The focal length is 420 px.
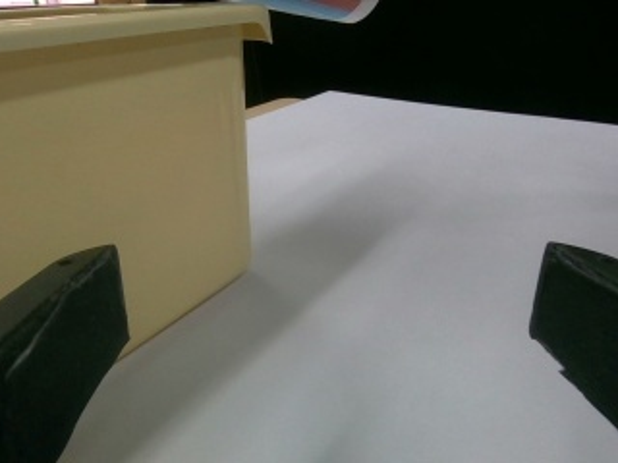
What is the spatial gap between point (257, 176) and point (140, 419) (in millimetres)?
273

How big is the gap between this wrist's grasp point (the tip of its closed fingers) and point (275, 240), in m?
0.20

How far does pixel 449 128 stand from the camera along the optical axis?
544 mm

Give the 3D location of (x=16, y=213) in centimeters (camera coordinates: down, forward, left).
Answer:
(-0.6, 14.2, 10.4)

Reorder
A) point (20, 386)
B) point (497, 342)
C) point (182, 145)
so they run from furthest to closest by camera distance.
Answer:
1. point (497, 342)
2. point (182, 145)
3. point (20, 386)

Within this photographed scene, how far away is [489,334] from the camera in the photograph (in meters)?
0.23

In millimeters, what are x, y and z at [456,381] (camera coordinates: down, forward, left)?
(71, 202, -70)

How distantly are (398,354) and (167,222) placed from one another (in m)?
0.13

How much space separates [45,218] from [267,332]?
12.4 centimetres

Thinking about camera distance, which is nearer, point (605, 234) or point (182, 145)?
point (182, 145)

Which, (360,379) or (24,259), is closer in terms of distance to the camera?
(24,259)

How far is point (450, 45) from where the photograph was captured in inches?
34.38

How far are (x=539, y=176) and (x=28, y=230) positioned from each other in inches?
16.66

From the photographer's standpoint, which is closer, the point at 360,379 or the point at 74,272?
the point at 74,272

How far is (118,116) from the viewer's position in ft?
0.53

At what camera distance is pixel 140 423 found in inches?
7.03

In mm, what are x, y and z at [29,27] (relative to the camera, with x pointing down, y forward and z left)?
(-62, 123, 85)

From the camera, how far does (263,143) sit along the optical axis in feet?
1.65

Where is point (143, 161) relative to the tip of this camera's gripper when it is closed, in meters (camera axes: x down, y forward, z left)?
(-0.038, 0.065, 0.075)

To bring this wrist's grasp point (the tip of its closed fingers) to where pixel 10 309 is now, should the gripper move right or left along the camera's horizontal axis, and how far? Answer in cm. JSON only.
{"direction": "left", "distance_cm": 5.2}

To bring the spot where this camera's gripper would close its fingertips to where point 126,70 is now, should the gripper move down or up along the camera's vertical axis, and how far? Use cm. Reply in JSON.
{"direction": "up", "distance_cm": 7.0}

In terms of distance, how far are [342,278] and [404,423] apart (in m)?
0.10

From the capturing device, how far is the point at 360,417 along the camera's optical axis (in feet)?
0.60

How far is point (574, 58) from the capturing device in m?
0.76

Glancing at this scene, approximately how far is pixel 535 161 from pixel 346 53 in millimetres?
689

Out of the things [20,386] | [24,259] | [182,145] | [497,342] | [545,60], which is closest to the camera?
[20,386]

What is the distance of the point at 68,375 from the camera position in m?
0.07
